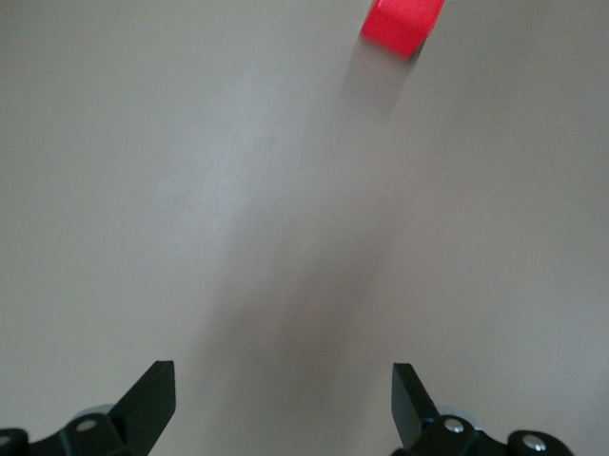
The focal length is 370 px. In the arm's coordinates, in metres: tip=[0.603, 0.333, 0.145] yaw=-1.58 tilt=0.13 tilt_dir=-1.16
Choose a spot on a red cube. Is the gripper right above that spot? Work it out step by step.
Red cube: at (402, 26)
Where the gripper would land: (274, 301)
Offset right in the picture: about 0.106 m
Offset up in the picture: about 0.221 m
Picture right, in the arm's axes = (cos(yaw), sin(yaw)) = (cos(-1.58), sin(-1.58)) = (-0.009, -1.000)
Picture up, in the arm's axes = (-sin(yaw), cos(yaw)) = (1.000, -0.009)
Move = offset right * picture right + offset up * picture up = 0.106 * (-0.009, -1.000) + 0.221 * (1.000, -0.009) = (0.220, -0.108) m
Target = tip + move = (0.603, 0.333) + (0.220, -0.108) = (0.823, 0.225) m
Length of the move = sqrt(0.220^2 + (-0.108)^2) = 0.245 m
Lined up (within 0.02 m)? 0.245 >= 0.02, so no
